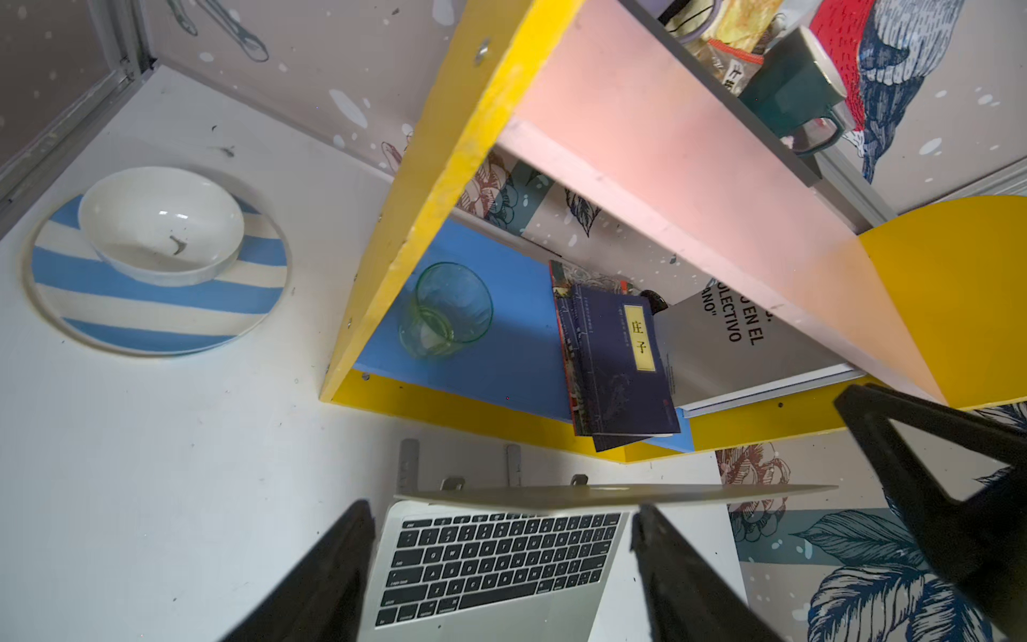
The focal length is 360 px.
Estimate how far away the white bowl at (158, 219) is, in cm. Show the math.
True span ≈ 12.1 cm
Edges: (145, 282), (174, 168)
Apparent span = √((174 − 145)² + (282 − 168)²) = 118 px
Distance = focal length × true span / apparent span = 360 × 12.1 / 118 = 36.9 cm
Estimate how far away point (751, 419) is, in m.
0.480
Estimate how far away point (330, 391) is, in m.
0.394
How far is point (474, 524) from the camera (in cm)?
34.3
